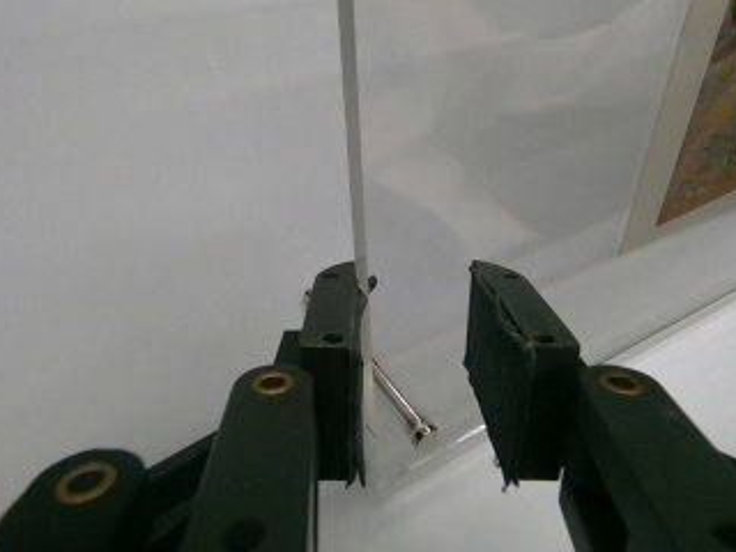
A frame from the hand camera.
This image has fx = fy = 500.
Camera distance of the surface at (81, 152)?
approximately 208 millimetres
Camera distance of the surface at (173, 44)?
approximately 260 millimetres
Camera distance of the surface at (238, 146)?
approximately 222 millimetres
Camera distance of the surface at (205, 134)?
approximately 223 millimetres
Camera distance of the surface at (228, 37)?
approximately 270 millimetres
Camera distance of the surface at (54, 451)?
approximately 138 millimetres
